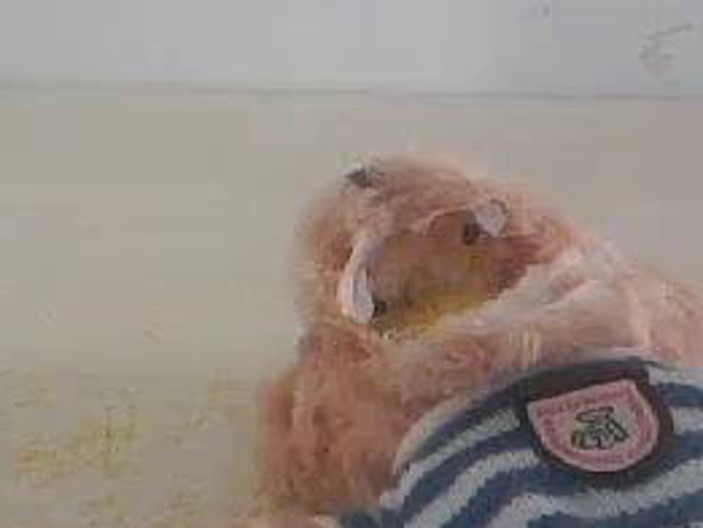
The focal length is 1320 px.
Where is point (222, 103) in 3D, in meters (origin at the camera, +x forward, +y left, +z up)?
(0.638, 0.062, 0.077)

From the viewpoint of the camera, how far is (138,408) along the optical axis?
1.403 feet

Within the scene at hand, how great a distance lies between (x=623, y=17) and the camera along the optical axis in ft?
2.081

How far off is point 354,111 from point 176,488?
279 millimetres

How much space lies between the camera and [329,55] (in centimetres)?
64.5

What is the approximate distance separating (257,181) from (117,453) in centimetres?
19.0

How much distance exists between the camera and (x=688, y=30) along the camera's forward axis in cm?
63.8

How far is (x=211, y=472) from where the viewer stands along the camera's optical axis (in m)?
0.402

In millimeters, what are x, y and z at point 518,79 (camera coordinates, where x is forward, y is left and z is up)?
(651, -80, 89)

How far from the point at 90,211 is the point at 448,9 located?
0.203 metres

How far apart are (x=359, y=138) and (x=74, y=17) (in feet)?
0.502

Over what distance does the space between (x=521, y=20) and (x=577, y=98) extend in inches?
1.85

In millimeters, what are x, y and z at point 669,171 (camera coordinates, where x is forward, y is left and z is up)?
(582, -135, 39)

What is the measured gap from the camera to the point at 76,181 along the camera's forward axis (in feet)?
1.842

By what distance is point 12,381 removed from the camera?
0.437 meters

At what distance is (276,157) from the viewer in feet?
1.927

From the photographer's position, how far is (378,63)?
0.647 metres

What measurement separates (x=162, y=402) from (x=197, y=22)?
0.859ft
